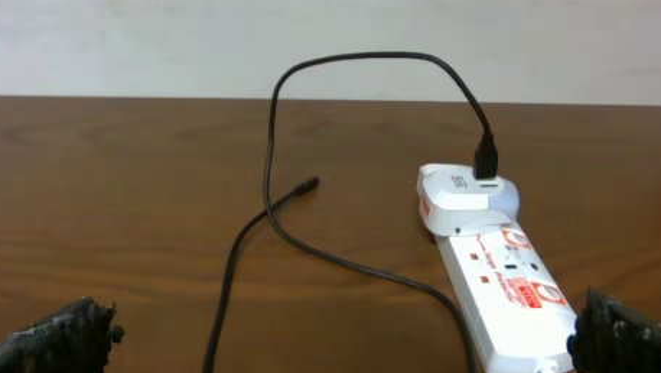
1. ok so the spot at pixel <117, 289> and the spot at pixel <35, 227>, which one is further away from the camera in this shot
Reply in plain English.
Looks like the spot at pixel <35, 227>.
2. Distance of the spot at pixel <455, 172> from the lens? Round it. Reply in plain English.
The depth is 35 centimetres.
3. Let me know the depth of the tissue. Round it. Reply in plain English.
I can't tell, because I don't see any tissue.
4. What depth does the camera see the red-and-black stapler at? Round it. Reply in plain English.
I'd need a view that shows the red-and-black stapler, and this one doesn't.
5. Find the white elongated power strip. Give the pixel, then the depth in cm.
<510, 294>, 30 centimetres
